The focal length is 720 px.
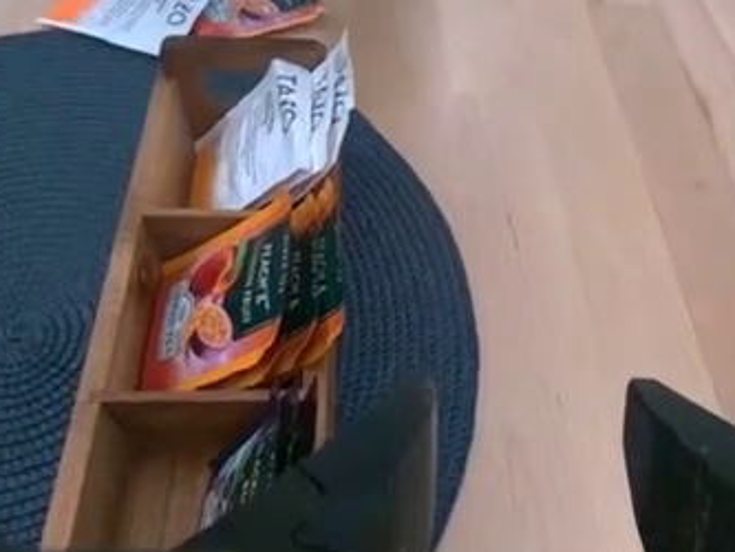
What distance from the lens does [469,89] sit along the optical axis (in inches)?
15.70

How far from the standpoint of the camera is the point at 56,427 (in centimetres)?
28.8

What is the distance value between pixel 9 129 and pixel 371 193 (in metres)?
0.18

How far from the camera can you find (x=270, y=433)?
21.5cm

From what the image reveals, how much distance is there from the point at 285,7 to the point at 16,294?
224mm

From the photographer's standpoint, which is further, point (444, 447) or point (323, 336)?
point (444, 447)

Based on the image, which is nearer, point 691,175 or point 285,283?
point 285,283

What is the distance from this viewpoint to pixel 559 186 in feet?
1.17

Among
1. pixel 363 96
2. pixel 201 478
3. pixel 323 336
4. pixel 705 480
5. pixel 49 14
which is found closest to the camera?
pixel 705 480

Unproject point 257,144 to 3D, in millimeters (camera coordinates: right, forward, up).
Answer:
(-44, 307, 54)

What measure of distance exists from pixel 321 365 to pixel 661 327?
162 mm

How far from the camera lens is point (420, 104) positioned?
0.39 m

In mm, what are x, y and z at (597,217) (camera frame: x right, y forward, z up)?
(114, 344, 29)

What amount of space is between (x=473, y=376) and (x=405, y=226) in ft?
0.28

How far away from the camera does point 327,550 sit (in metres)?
0.06

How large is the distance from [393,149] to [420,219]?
4.8 cm

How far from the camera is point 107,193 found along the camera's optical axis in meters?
0.35

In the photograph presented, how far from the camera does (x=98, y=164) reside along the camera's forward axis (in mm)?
366

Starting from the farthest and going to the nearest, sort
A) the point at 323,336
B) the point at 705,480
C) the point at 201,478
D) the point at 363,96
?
the point at 363,96 → the point at 201,478 → the point at 323,336 → the point at 705,480

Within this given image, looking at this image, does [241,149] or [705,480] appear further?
[241,149]

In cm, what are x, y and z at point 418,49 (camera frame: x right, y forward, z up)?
(3.1, 41.8, 13.0)

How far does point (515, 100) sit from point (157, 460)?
25.9cm

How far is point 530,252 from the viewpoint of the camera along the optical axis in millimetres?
333
